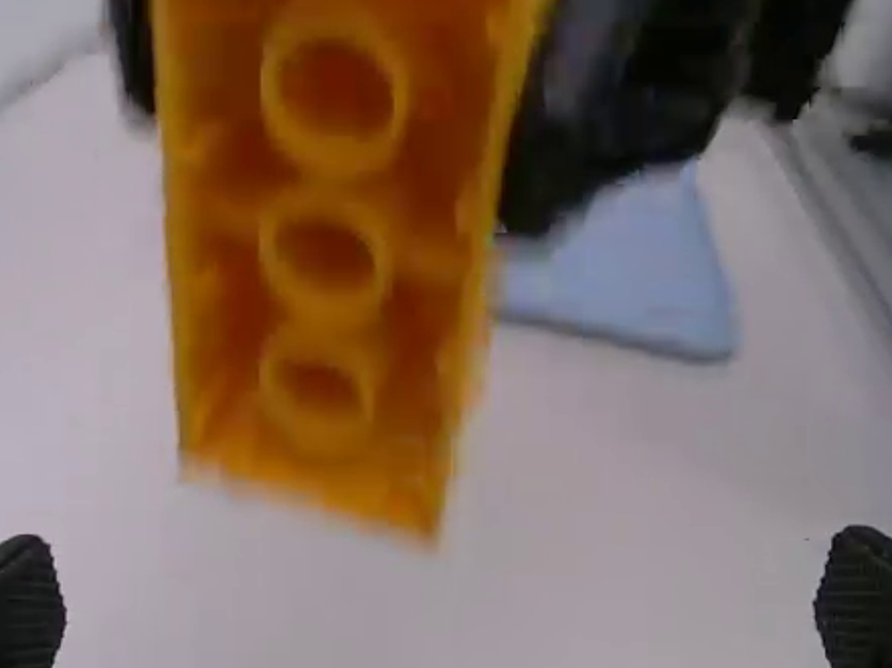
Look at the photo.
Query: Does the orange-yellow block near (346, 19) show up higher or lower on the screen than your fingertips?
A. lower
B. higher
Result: B
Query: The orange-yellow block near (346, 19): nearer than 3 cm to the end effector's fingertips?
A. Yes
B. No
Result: B
